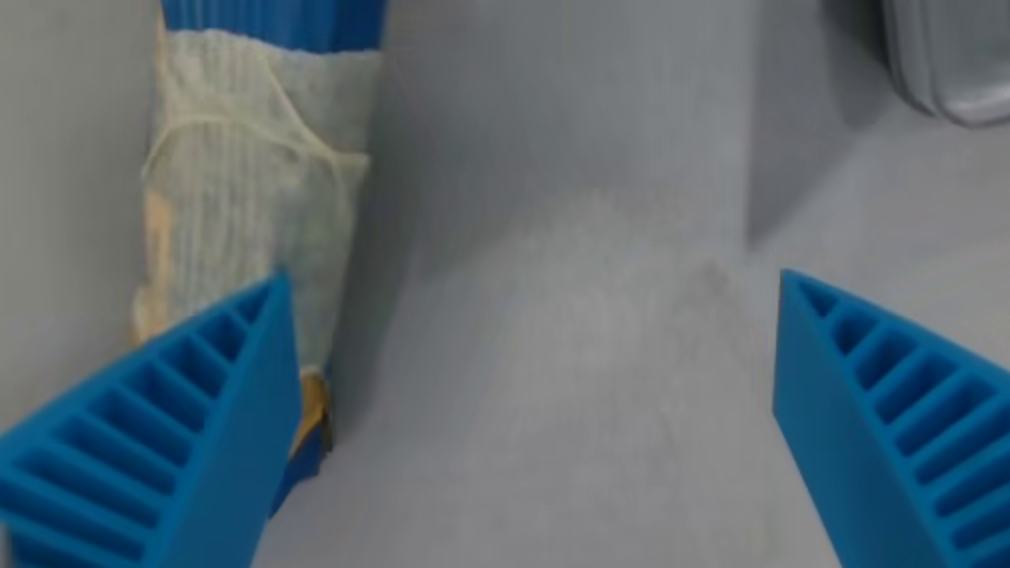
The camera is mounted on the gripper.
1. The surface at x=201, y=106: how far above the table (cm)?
3.0cm
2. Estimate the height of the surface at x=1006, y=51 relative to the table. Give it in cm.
1.9cm
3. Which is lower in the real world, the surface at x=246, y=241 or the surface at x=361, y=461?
the surface at x=361, y=461
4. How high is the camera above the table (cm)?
21.0cm
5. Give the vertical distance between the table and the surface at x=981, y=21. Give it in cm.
1.8cm
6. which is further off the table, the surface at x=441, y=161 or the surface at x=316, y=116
the surface at x=316, y=116
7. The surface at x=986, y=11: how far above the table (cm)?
1.8cm
